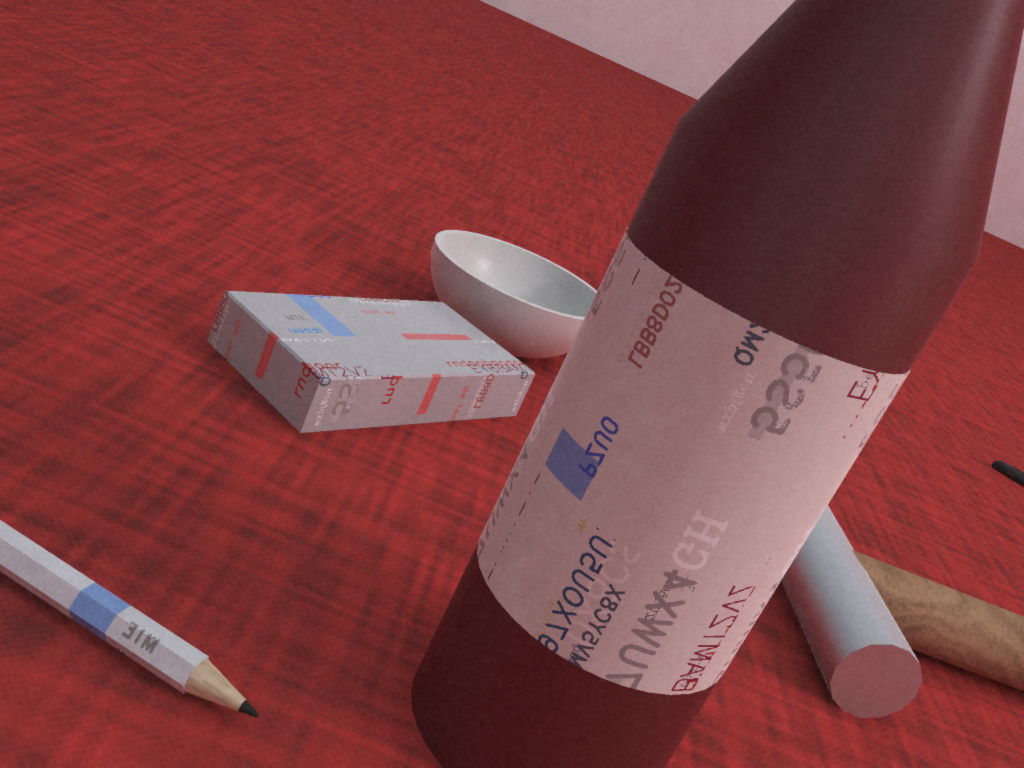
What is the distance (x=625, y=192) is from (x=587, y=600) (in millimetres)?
866

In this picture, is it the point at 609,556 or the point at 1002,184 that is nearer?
the point at 609,556

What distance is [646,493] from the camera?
185 millimetres

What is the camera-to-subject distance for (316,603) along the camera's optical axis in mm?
248

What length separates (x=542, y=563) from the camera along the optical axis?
7.80 inches

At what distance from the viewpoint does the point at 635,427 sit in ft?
0.60

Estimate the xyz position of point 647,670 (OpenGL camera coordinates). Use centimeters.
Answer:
(2.6, -5.5, -19.7)

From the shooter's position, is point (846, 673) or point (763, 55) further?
point (846, 673)

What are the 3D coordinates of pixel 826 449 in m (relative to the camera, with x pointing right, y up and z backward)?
(0.056, -0.012, -0.183)

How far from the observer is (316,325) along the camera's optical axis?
346 millimetres

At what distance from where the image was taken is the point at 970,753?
0.31m

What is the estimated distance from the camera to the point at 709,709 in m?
0.28

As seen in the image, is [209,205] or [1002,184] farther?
[1002,184]

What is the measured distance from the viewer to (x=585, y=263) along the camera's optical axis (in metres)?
0.68

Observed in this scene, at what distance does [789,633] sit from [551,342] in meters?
0.16

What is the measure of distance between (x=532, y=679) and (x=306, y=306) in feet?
0.63

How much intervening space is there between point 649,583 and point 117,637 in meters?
0.11
